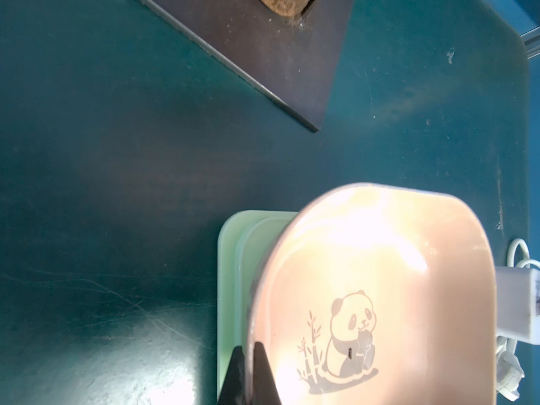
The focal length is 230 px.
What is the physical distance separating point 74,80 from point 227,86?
0.078m

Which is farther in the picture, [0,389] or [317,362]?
[317,362]

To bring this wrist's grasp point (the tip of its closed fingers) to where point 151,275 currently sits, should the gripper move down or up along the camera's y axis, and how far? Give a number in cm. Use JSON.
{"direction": "up", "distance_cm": 2.1}

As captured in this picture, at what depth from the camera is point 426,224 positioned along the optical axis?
15.0 cm

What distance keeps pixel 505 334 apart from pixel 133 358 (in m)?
0.251

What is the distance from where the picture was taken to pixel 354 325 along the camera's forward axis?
145mm

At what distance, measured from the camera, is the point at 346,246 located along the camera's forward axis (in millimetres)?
144

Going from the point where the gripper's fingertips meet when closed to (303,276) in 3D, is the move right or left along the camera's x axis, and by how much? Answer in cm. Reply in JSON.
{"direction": "right", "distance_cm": 2.9}

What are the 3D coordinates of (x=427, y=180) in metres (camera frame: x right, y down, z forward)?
(0.166, -0.021, 0.263)

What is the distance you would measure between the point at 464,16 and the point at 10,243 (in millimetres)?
476

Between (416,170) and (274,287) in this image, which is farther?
(416,170)

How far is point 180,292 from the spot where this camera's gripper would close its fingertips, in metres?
0.051

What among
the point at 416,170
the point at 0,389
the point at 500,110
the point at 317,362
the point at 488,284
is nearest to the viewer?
the point at 0,389

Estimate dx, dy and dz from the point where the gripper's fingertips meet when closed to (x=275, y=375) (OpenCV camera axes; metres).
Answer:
(0.013, 0.028, 0.024)

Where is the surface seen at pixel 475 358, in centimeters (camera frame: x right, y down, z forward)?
(12.4, 8.9, 14.5)

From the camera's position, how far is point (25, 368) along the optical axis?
83 mm

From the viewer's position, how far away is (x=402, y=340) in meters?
0.156

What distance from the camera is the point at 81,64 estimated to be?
0.338 feet

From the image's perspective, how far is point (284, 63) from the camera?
0.535 ft

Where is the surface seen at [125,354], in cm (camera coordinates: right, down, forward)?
(-7.3, 7.3, 10.3)

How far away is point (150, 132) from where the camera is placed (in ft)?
0.384

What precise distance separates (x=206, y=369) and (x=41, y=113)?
148 millimetres

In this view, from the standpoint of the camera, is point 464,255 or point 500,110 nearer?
point 464,255

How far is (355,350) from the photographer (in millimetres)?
144

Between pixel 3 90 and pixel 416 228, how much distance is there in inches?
8.71

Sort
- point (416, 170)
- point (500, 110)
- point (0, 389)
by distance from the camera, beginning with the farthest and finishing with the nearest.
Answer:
point (500, 110)
point (416, 170)
point (0, 389)
